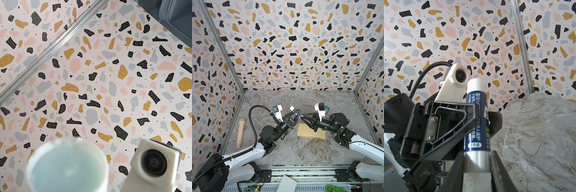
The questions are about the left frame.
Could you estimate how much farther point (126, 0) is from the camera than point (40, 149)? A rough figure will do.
88 cm
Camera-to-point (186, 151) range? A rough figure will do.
74 cm
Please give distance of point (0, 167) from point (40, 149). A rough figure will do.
82 cm
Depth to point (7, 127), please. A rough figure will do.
79 cm
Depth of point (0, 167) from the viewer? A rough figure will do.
74 cm
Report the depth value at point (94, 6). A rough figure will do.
90 cm
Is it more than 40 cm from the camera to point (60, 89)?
Yes
